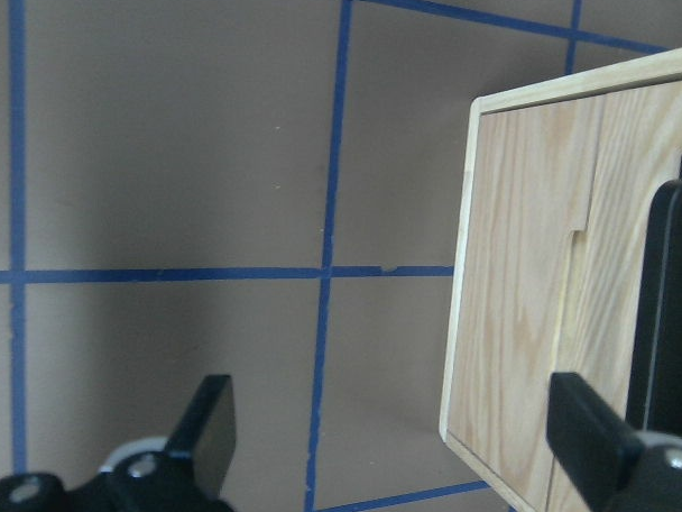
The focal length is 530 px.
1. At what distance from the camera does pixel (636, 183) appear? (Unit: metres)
0.32 metres.
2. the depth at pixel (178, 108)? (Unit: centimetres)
42 centimetres.
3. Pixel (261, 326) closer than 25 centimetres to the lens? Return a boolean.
False
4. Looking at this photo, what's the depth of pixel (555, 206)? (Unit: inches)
15 inches.
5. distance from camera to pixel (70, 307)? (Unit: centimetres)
42 centimetres.
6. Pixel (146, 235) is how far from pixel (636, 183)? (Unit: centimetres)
36 centimetres.
